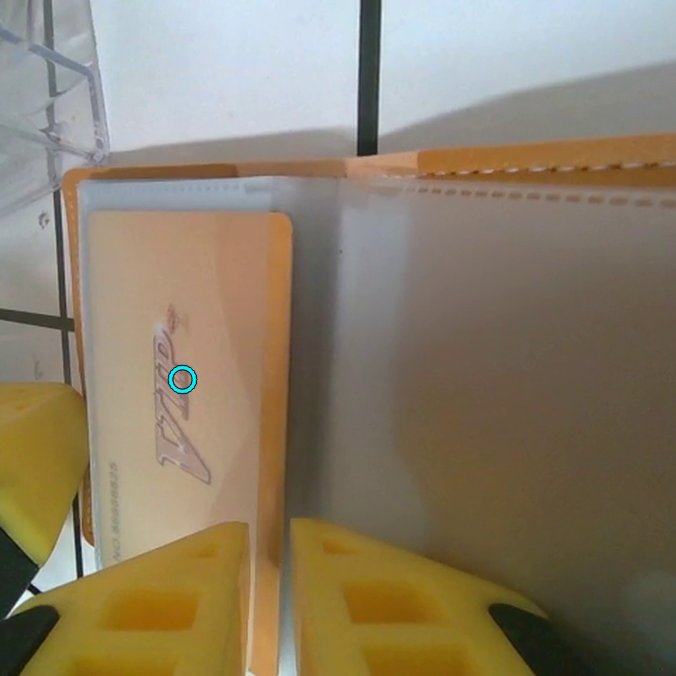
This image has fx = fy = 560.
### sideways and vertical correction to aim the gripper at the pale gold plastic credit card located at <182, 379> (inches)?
Left: 0.6 inches and up: 0.8 inches

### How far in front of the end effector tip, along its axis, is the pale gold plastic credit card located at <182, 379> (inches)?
0.9 inches

